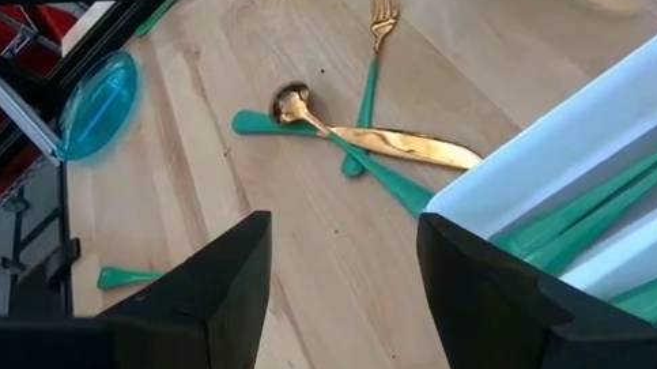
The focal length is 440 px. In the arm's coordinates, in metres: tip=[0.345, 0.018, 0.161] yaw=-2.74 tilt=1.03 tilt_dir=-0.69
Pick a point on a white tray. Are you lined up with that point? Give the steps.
White tray: at (630, 108)
Going straight down, the gripper lands at: (518, 311)
Gap right in the image ≈ 0.074 m
Gap up in the image ≈ 0.083 m
Image right, in the arm's axes = (cos(yaw), sin(yaw)) = (cos(-2.74), sin(-2.74)) = (-0.920, -0.391)
Image up, in the arm's axes = (-sin(yaw), cos(yaw)) = (0.391, -0.920)
Move = gap right × image right + gap up × image up = 0.074 × (-0.920, -0.391) + 0.083 × (0.391, -0.920) = (-0.036, -0.105) m
New position = tip + move = (0.345, 0.018) + (-0.036, -0.105) = (0.309, -0.087) m
Distance to move = √((-0.036)² + (-0.105)²) = 0.111 m
Lined up (within 0.02 m)? 0.111 ≥ 0.02, so no
